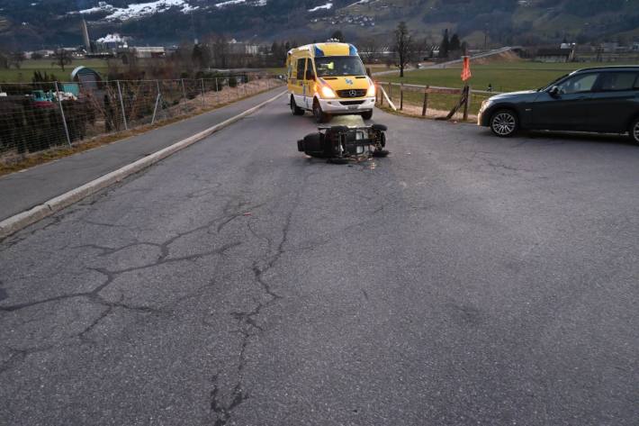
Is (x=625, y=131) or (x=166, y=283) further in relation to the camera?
(x=625, y=131)

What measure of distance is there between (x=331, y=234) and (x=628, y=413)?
10.3 ft

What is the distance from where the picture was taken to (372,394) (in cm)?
241

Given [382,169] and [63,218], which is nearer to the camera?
[63,218]

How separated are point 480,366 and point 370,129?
21.4 ft

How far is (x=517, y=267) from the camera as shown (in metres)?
3.94

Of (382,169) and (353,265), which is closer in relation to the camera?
(353,265)

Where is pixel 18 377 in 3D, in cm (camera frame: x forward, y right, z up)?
(259, -189, -103)

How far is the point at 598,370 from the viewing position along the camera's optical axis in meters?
2.57

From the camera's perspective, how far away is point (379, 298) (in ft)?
11.3

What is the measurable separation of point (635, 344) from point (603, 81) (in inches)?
383

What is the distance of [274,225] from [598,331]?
3.47m

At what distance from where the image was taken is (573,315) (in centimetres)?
315

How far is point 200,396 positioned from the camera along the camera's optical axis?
2414mm

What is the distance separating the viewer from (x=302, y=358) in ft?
8.94

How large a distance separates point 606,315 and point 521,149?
7.44 metres

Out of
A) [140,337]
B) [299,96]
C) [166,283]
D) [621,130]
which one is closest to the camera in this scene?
[140,337]

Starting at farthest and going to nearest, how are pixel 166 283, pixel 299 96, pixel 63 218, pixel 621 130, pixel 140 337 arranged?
pixel 299 96 → pixel 621 130 → pixel 63 218 → pixel 166 283 → pixel 140 337

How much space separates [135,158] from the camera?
934cm

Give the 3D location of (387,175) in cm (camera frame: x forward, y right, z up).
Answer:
(763, 125, 70)

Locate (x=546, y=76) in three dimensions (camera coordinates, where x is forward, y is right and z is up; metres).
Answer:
(65.25, 35.88, 21.60)

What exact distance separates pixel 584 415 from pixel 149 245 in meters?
4.18

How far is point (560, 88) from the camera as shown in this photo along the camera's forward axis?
1063cm
